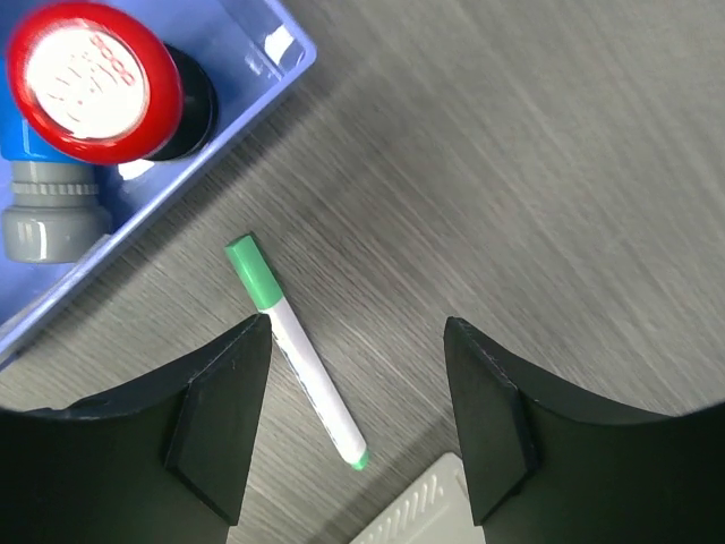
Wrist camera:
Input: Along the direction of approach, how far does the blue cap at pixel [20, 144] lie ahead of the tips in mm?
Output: 36 mm.
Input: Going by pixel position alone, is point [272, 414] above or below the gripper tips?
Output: Below.
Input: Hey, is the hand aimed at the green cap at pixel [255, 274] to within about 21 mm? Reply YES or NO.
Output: NO.
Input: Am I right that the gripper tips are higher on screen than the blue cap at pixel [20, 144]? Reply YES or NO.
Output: NO.
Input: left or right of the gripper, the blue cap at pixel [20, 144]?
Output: Left.
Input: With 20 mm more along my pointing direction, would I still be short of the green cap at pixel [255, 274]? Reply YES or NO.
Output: YES.
